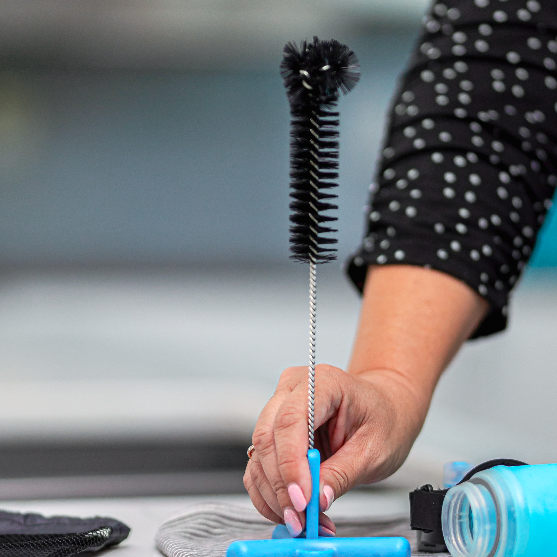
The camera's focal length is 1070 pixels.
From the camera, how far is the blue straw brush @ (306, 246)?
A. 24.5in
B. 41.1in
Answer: A
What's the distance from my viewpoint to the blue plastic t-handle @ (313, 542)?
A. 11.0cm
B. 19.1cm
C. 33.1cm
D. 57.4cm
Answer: D
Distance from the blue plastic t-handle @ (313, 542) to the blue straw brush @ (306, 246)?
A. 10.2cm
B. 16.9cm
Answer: B
